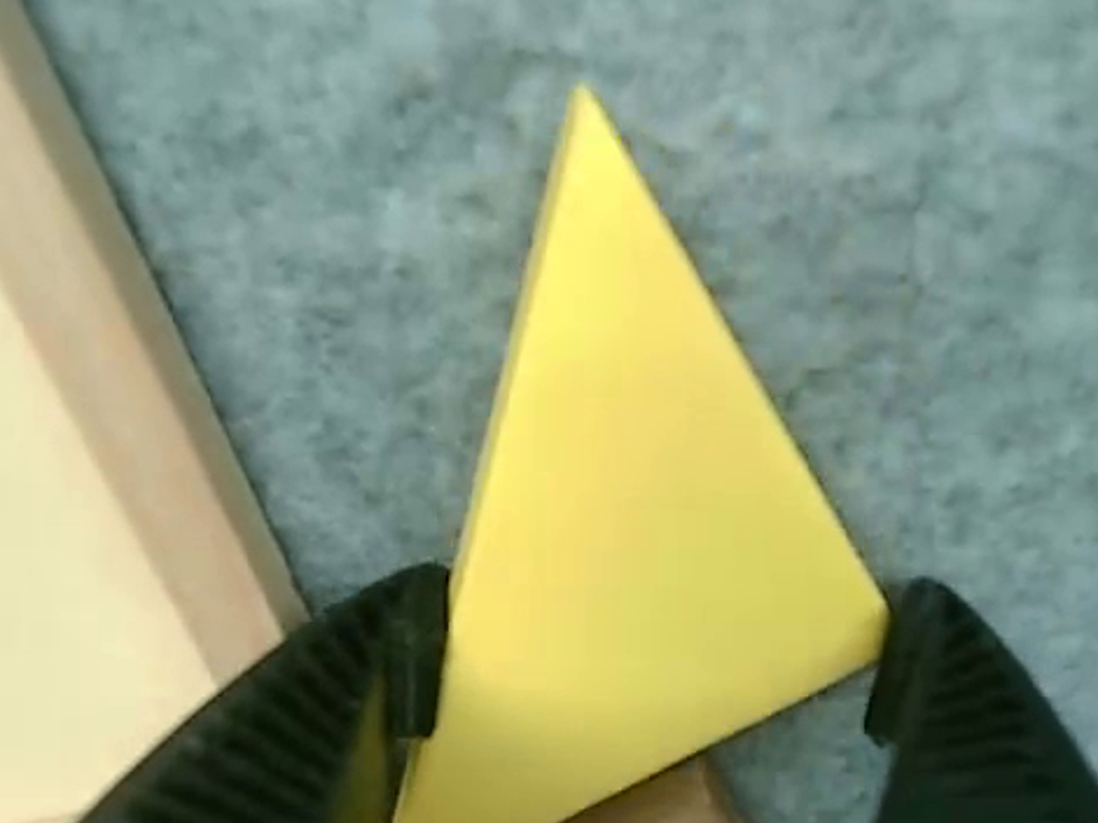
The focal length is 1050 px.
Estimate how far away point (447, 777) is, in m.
0.12
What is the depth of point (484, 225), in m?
0.10
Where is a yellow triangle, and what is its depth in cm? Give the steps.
Location: (662, 585)
Endpoints: (476, 491), (875, 587)
Apparent size = √((875 − 476)² + (587 − 491)²) = 410 px
Real size ≈ 4.3 cm
Distance = focal length × real size / apparent size = 1050 × 4.3 / 410 = 11.0 cm
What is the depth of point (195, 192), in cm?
10.0
